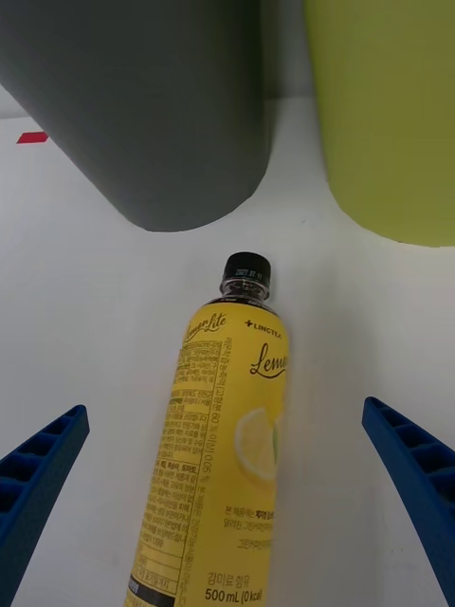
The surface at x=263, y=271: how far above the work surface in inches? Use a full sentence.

Measured up from the work surface, the surface at x=263, y=271 is at 1.6 in.

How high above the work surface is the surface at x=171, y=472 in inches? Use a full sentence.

Relative to the work surface, the height of the surface at x=171, y=472 is 2.4 in.

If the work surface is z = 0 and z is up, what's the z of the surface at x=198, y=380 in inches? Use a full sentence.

Relative to the work surface, the height of the surface at x=198, y=380 is 2.5 in.

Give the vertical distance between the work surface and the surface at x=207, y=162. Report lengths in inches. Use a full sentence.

Measured up from the work surface, the surface at x=207, y=162 is at 2.4 in.

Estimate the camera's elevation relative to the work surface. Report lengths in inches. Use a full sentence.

The lens's height over the work surface is 9.4 in.

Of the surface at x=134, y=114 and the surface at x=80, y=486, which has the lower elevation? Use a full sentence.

Of the surface at x=134, y=114 and the surface at x=80, y=486, the surface at x=80, y=486 is lower.

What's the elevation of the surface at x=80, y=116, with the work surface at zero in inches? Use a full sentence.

The surface at x=80, y=116 is 4.9 in above the work surface.

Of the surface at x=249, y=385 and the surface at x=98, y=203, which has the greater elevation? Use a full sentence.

The one that's higher is the surface at x=249, y=385.

